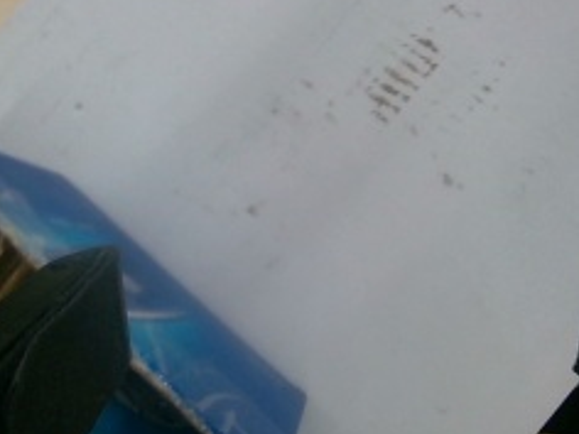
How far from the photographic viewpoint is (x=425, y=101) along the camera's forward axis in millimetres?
396

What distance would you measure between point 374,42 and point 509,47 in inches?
3.97

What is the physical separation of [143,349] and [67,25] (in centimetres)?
30.1

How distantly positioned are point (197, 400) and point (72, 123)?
271mm

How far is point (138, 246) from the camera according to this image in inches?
15.49

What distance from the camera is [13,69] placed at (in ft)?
1.367

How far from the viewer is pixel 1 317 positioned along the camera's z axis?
0.071m

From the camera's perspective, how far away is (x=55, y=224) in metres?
0.272

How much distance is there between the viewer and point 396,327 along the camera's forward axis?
1.245 ft

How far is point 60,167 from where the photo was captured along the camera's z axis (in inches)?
15.96

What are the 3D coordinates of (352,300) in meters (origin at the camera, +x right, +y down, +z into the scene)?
(0.045, 0.061, 0.383)

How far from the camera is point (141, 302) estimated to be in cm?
27.8

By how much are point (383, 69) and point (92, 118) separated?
22.3 cm

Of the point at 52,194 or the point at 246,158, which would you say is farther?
the point at 246,158

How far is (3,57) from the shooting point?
41.8cm

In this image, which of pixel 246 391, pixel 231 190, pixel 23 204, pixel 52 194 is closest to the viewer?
pixel 23 204

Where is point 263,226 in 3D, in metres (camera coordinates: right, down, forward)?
(-0.019, 0.007, 0.392)

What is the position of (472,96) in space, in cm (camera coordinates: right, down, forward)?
(13.6, -8.9, 39.5)

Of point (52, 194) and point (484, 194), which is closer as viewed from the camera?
point (52, 194)

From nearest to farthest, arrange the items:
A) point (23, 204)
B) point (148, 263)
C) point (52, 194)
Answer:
point (23, 204), point (52, 194), point (148, 263)

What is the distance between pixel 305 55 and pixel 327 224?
0.424 feet

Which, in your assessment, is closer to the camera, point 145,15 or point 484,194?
point 484,194

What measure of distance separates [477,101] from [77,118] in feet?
0.987
